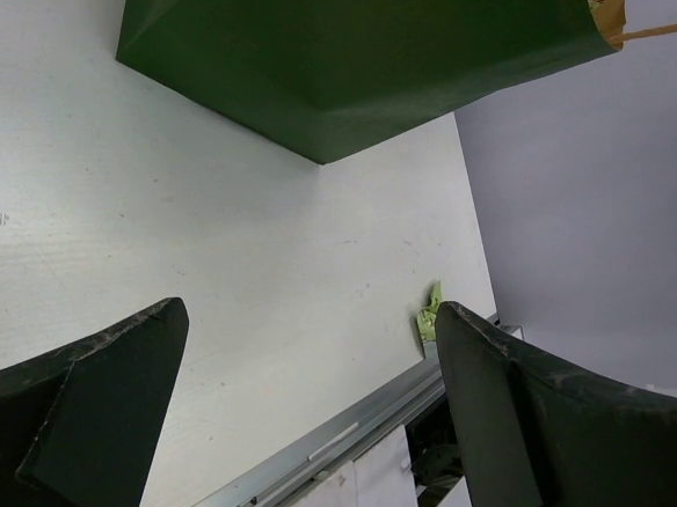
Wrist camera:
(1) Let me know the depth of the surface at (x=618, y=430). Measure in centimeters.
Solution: About 6cm
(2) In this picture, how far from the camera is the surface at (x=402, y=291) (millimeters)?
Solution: About 536mm
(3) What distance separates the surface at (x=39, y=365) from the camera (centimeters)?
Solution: About 9cm
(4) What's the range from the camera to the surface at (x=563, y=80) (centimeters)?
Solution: About 70cm
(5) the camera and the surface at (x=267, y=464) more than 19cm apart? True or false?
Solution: True
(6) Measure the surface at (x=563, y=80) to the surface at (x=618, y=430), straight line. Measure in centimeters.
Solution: About 76cm
